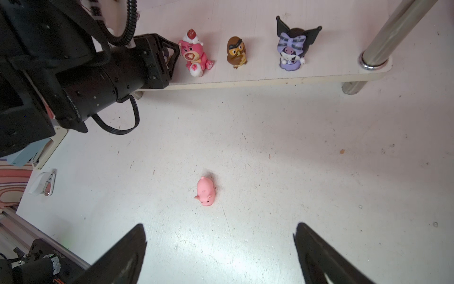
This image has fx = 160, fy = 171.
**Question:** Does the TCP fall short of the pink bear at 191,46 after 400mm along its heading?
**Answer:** no

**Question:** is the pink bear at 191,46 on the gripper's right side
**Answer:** no

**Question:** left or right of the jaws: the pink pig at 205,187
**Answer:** left

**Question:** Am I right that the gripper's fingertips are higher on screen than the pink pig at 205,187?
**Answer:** no

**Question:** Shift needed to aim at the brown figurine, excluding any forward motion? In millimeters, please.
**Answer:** right by 26mm, then up by 84mm

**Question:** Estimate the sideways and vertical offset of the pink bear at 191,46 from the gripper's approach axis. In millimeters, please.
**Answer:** left by 46mm, then up by 101mm

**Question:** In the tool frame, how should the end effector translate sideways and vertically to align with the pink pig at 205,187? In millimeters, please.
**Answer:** left by 26mm, then down by 109mm

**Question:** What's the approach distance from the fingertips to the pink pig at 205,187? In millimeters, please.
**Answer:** 159mm

